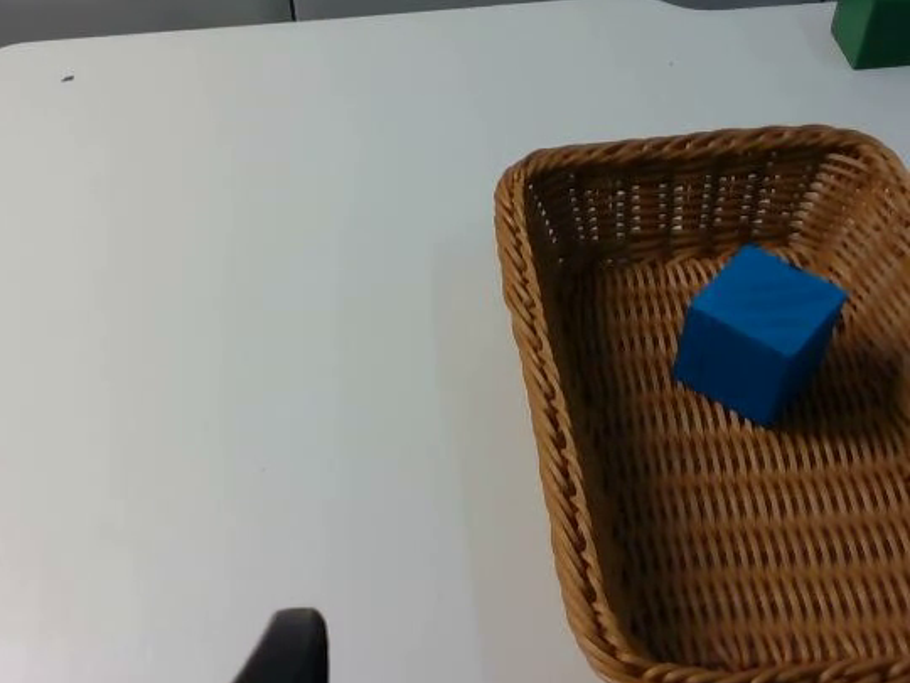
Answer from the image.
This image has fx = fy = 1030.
Width across the blue cube, please. Reply in plain English.

To fit around the blue cube, the fingers should spread 6.5cm.

